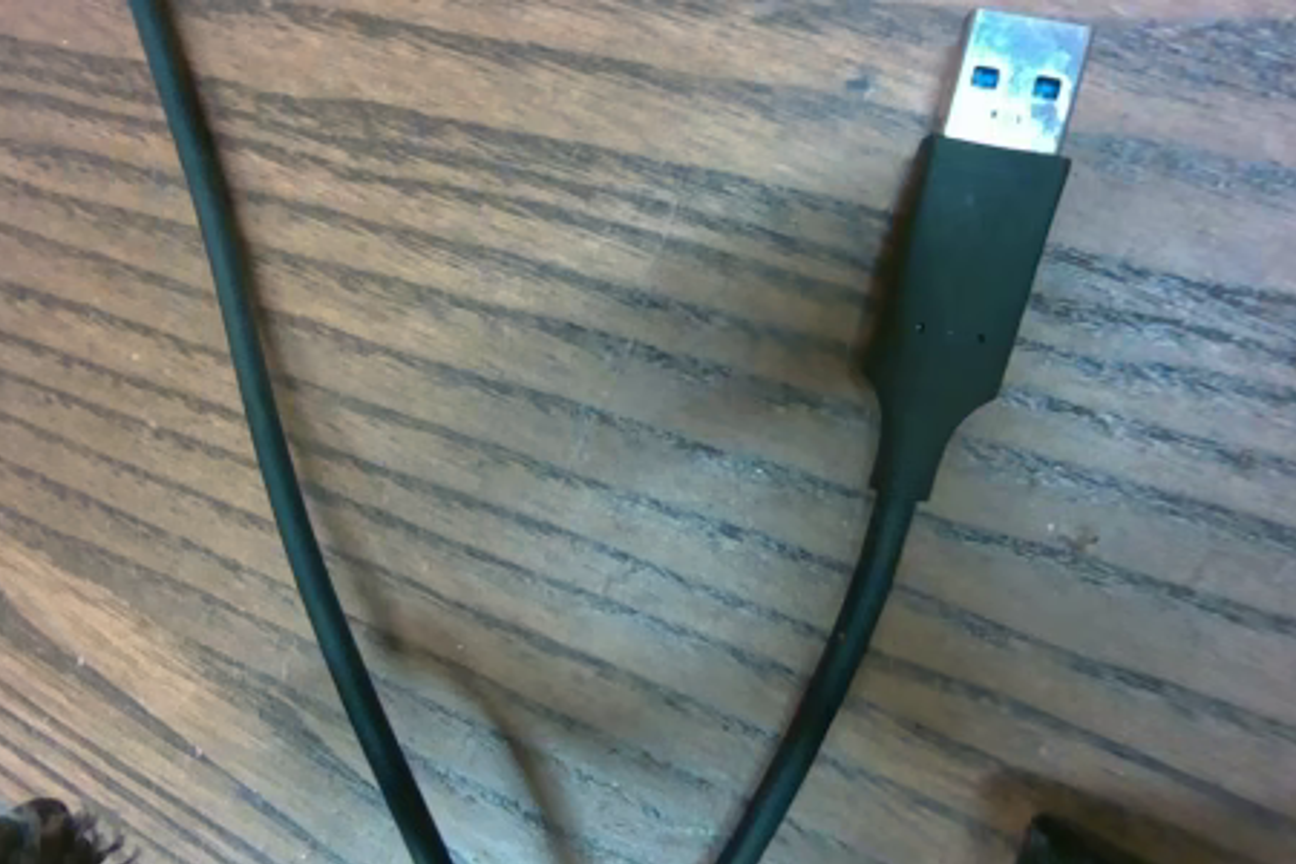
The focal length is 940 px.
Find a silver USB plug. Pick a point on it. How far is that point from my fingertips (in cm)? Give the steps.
Where the fingertips would meet: at (560, 856), depth ≈ 9.5 cm
Silver USB plug: at (1026, 53), depth ≈ 9.7 cm
Forward = object depth - fingertip depth = 9.7 - 9.5 = 0.2 cm
Right of the fingertips ≈ 4.9 cm
Down from the fingertips ≈ -8.3 cm
Straight-line distance = √(forward² + right² + down²) = √(0.2² + 4.9² + (-8.3)²) = 9.6 cm
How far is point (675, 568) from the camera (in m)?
0.114
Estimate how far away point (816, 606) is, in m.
0.109
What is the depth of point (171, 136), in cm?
12.9
